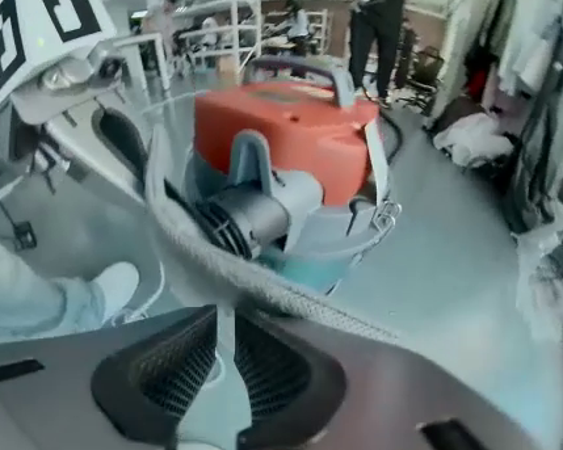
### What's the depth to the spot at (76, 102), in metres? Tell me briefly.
The spot at (76, 102) has a depth from the camera of 0.073 m.

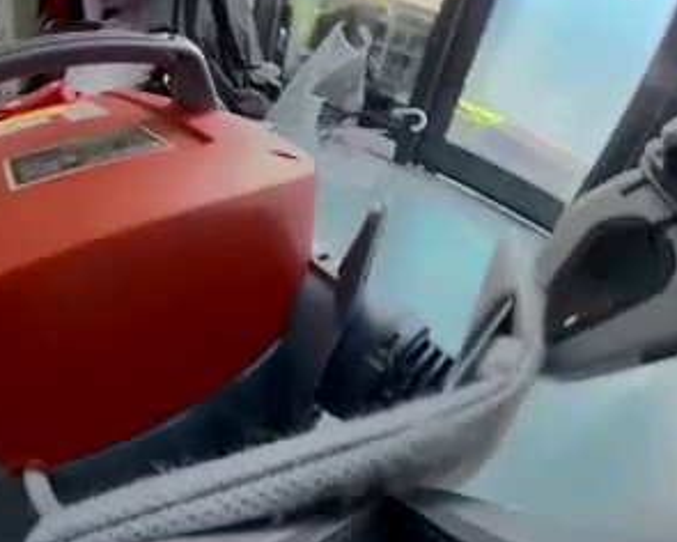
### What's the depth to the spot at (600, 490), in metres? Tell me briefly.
The spot at (600, 490) has a depth from the camera of 0.468 m.

